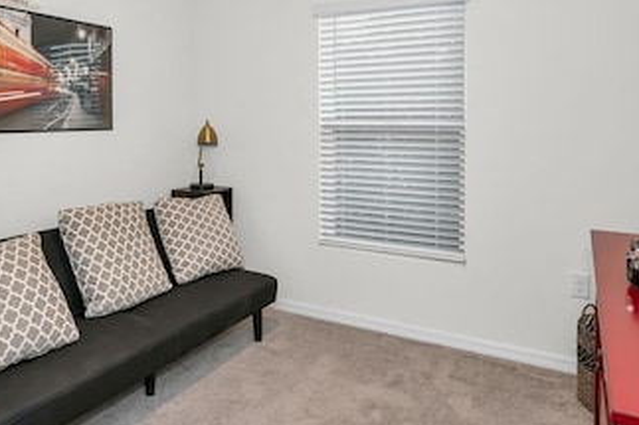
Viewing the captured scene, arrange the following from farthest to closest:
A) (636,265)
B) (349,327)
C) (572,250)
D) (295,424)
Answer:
1. (349,327)
2. (572,250)
3. (295,424)
4. (636,265)

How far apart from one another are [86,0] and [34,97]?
694 mm

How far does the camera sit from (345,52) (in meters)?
3.36

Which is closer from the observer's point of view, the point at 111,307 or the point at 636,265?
the point at 636,265

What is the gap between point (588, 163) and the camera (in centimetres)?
289

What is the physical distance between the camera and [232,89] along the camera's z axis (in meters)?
3.72

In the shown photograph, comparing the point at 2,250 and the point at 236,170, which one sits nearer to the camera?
the point at 2,250

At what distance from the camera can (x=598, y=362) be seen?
1.94 meters

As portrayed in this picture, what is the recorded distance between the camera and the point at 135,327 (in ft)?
7.97

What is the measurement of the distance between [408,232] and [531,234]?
0.69 metres

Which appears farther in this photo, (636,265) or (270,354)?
(270,354)

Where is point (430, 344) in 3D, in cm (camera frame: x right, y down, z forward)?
(63, 76, 334)

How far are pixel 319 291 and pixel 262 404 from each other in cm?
119

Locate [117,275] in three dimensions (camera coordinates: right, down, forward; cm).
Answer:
(-102, 31, 260)

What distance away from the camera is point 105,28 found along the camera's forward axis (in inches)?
118

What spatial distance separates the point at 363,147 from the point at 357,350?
1.24 meters

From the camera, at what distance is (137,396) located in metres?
2.57

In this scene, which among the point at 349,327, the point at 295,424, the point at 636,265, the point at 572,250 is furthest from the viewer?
the point at 349,327

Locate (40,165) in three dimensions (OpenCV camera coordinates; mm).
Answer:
(-1525, -259, 2711)

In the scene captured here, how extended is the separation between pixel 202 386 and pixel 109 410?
454 mm

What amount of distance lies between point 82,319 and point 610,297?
2183 millimetres

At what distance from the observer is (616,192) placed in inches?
113

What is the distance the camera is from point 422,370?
9.85 ft
